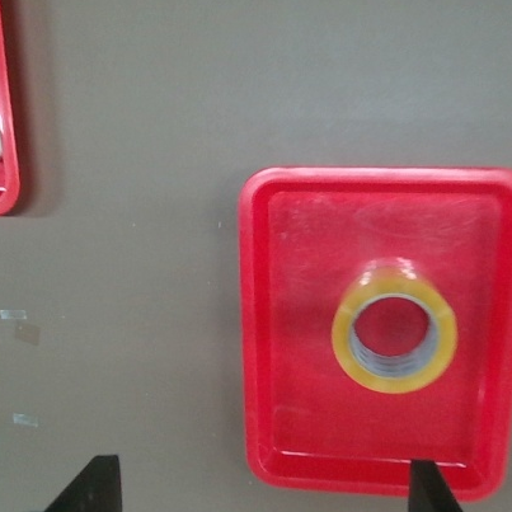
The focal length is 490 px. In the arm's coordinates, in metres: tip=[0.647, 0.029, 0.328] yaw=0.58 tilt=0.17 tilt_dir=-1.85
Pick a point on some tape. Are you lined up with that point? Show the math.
Tape: at (407, 372)
Where the gripper would land: (332, 274)
Error right in the image ~ 0.073 m
Error up in the image ~ -0.085 m
Image right, in the arm's axes = (cos(yaw), sin(yaw)) = (cos(0.58), sin(0.58)) = (0.836, 0.548)
Image up, in the arm's axes = (-sin(yaw), cos(yaw)) = (-0.548, 0.836)
Move = error right * image right + error up * image up = 0.073 * (0.836, 0.548) + (-0.085) * (-0.548, 0.836) = (0.108, -0.031) m
Goal = tip + move = (0.647, 0.029) + (0.108, -0.031) = (0.755, -0.002) m
Distance to move = sqrt(0.108**2 + (-0.031)**2) = 0.112 m
Lined up (within 0.02 m)? 0.112 >= 0.02, so no
